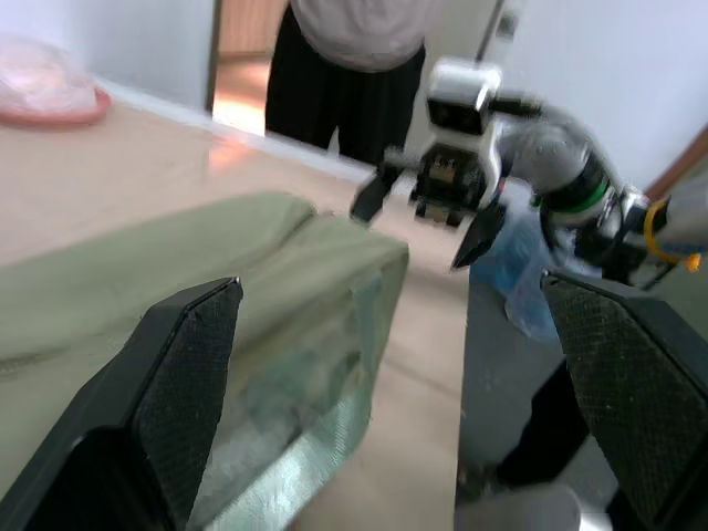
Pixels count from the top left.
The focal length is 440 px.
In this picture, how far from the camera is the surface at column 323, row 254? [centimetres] Somewhere near 21 centimetres.
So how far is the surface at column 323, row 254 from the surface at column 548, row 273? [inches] Straight line: 5 inches.
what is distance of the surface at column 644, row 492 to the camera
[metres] It's roughly 0.07 metres from the lens.
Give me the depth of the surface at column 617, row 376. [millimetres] Maybe 74 millimetres.
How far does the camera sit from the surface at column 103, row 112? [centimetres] 63 centimetres from the camera.
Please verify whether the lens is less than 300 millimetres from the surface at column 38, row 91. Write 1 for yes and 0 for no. 0
